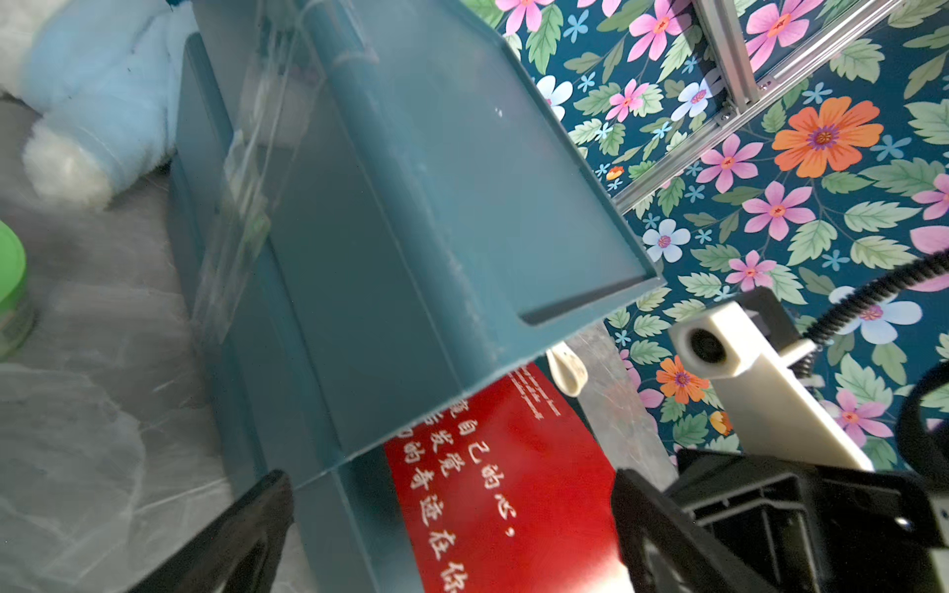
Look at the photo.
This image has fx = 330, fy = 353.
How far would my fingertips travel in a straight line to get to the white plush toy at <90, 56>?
12.2 in
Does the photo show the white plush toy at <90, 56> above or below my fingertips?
above
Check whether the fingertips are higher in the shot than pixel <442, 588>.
yes
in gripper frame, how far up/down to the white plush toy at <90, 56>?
4.8 in up
